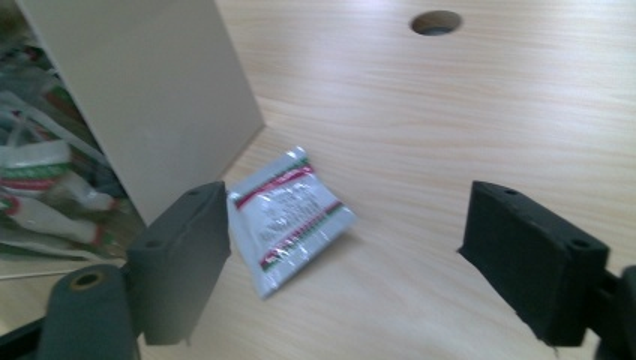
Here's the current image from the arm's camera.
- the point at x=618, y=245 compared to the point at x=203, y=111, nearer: the point at x=618, y=245
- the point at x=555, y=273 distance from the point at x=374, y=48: 28.4 cm
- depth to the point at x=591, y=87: 22.8 cm
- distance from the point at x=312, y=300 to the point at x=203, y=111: 13.7 cm
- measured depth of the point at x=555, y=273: 6.6 cm
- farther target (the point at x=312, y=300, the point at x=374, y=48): the point at x=374, y=48
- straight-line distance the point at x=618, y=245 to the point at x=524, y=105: 10.9 cm
